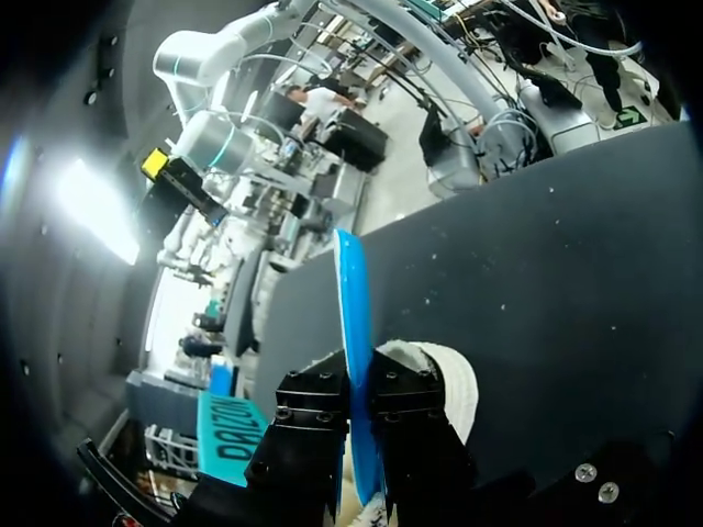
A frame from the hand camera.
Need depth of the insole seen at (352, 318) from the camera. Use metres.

0.090

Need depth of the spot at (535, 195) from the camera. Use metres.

0.139

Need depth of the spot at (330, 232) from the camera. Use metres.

2.166

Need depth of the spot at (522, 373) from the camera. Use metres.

0.112

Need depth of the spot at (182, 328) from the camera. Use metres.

3.617

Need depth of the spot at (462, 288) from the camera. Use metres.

0.176

